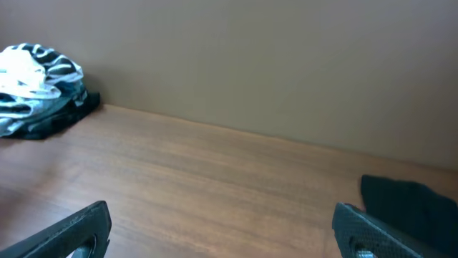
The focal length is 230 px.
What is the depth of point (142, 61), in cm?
64.5
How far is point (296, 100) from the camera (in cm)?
57.7
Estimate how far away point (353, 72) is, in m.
0.515
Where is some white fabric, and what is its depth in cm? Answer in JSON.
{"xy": [23, 72], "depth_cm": 56.0}
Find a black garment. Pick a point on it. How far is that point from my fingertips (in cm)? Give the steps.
Where the fingertips would meet: pixel (226, 213), depth ≈ 9.5 cm
Black garment: pixel (37, 130), depth ≈ 52.4 cm
Forward = object depth - fingertip depth = 52.4 - 9.5 = 42.9 cm
Right of the fingertips ≈ -43.1 cm
Down from the fingertips ≈ -3.1 cm
Distance = sqrt(forward^2 + right^2 + down^2) = sqrt(42.9^2 + (-43.1)^2 + (-3.1)^2) = 60.9 cm
